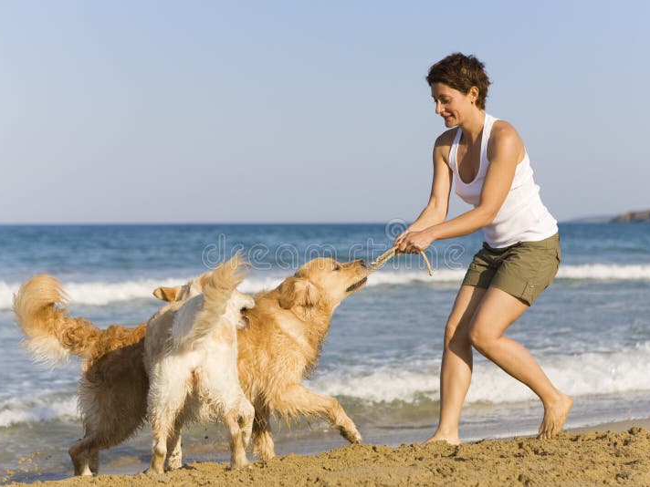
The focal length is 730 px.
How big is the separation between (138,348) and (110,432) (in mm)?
541

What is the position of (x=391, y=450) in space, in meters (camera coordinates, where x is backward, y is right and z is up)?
(-4.40, 0.40, -1.24)

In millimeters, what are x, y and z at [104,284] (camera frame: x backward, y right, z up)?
(-17923, -5342, -985)

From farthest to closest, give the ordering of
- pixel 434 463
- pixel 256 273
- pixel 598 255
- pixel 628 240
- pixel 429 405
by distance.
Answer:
pixel 628 240, pixel 598 255, pixel 256 273, pixel 429 405, pixel 434 463

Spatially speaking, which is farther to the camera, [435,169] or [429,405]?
[429,405]

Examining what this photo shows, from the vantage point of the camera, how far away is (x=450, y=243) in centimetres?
3299

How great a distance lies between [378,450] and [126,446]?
2.50 m

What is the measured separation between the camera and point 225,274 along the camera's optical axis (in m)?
3.71

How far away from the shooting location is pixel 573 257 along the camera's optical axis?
2946cm

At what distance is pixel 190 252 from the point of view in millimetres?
30680

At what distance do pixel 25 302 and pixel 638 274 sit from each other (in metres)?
21.4

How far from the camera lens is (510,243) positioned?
179 inches

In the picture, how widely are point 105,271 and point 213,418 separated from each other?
18.5 m

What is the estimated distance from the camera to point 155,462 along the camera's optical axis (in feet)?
13.5

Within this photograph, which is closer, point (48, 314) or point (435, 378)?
point (48, 314)

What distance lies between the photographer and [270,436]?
4.98 metres

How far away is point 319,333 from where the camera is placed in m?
5.17

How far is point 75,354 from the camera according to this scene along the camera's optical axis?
466 centimetres

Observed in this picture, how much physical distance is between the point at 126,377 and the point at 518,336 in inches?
265

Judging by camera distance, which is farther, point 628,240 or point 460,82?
point 628,240

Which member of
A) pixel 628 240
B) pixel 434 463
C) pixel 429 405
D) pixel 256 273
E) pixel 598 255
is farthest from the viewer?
pixel 628 240

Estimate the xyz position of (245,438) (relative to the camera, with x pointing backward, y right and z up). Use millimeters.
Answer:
(-4166, -451, -1102)

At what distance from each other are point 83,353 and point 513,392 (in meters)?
4.42
